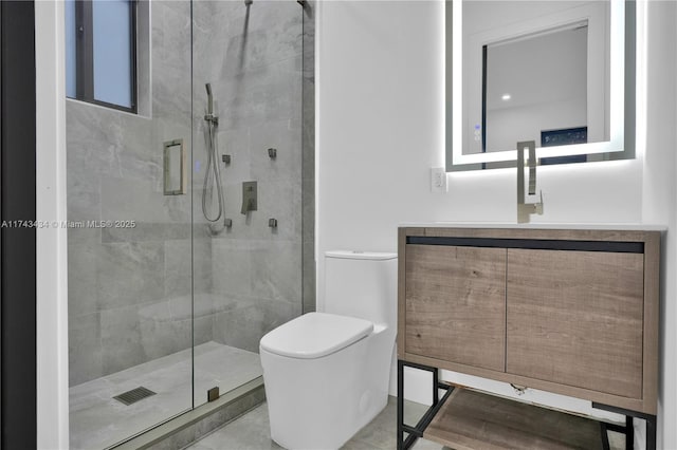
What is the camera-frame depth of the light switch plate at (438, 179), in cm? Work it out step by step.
Opposite edges: (438, 167), (439, 192)
Actual size across the view ≈ 12.2 cm
Size in pixels = √((439 - 438)² + (192 - 167)²) = 25 px
Focal length ≈ 370 px
Depth = focal length · actual size / size in pixels = 370 · 12.2 / 25 = 180.6 cm
